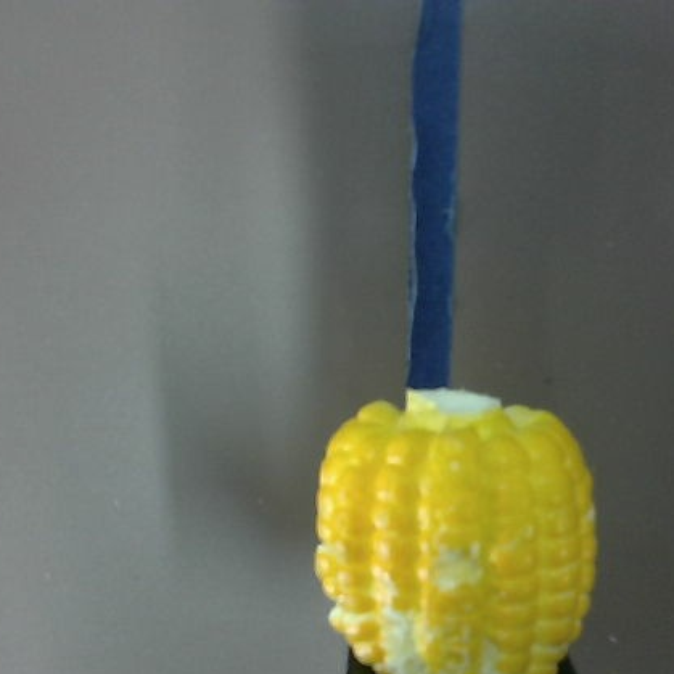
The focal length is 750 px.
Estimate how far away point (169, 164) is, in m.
0.17
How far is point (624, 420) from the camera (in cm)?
17.5
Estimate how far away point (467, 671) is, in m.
0.12
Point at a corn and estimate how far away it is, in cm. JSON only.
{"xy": [457, 513], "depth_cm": 11.1}
